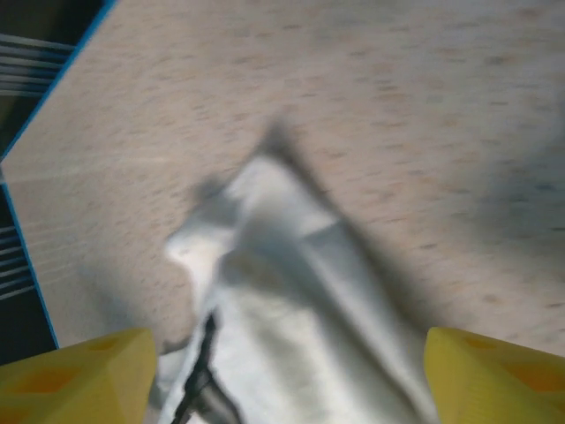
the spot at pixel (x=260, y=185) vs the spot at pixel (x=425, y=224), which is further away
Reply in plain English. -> Probably the spot at pixel (x=260, y=185).
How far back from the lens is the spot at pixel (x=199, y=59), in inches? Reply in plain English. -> It's 6.8 inches away.
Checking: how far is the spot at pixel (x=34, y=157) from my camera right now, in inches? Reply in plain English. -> Depth: 15.9 inches.
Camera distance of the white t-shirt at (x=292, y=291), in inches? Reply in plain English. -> Close to 5.8 inches.
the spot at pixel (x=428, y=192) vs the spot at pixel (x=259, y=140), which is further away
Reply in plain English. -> Farther: the spot at pixel (x=259, y=140)
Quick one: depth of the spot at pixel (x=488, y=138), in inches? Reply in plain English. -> Roughly 3.9 inches from the viewpoint.
